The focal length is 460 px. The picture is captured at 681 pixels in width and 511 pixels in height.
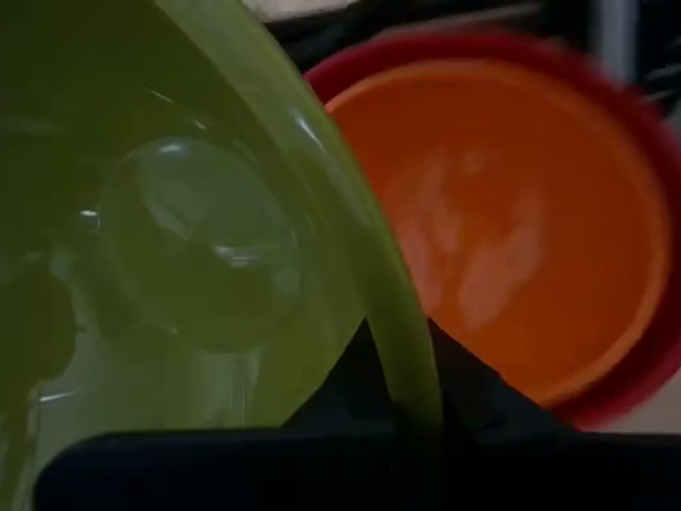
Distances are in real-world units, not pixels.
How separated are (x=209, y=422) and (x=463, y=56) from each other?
25.5 centimetres

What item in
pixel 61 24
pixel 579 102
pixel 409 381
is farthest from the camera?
pixel 579 102

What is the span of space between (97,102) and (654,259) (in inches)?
10.38

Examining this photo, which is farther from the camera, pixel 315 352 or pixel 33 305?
pixel 33 305

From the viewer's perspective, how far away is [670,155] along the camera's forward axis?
238mm

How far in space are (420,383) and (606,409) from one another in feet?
0.61

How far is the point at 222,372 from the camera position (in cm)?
15.1

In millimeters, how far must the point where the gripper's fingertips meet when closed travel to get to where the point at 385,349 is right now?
42

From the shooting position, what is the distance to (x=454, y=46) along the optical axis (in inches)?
11.14

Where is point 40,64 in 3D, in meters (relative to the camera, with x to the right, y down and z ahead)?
(-0.082, -0.052, 0.131)

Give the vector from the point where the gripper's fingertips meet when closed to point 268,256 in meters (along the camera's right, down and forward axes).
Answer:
(-0.040, -0.020, 0.033)

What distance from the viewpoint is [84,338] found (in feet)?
0.53

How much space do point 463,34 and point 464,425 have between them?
280 mm

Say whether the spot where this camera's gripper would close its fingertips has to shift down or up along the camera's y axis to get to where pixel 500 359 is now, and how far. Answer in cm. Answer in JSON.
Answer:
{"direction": "down", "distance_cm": 3.8}

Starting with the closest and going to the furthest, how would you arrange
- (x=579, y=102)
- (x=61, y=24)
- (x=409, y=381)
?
(x=409, y=381), (x=61, y=24), (x=579, y=102)

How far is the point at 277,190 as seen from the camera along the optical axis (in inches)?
5.31

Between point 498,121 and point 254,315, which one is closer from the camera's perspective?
point 254,315

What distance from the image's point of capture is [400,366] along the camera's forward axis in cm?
6.8

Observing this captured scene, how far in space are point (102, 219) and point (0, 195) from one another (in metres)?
0.03

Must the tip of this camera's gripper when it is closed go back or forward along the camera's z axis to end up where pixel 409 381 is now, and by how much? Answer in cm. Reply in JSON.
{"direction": "back", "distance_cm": 4.0}

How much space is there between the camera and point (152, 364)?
6.18 inches

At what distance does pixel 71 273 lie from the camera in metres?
0.16

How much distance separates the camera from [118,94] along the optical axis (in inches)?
5.28

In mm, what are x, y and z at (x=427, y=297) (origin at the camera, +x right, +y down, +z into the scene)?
(53, 26, 277)

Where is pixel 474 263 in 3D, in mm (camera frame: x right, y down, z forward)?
(85, 5, 287)

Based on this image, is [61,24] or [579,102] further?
[579,102]

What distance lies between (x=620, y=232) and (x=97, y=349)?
0.864 ft
